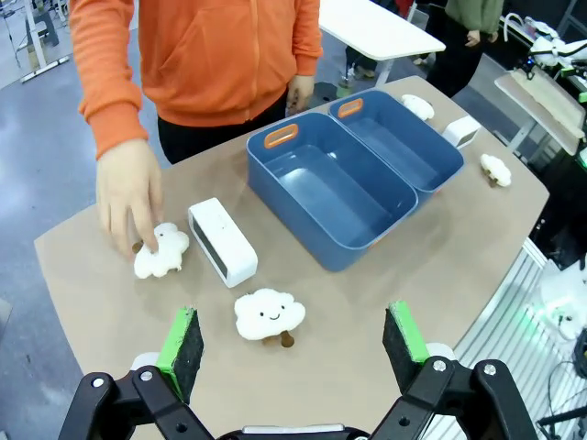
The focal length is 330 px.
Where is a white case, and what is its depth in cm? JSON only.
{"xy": [229, 251], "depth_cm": 46.6}
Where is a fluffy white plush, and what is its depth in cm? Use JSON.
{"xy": [268, 312], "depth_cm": 45.1}
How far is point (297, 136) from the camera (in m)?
0.659
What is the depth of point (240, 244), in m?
0.476
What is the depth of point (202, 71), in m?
0.565
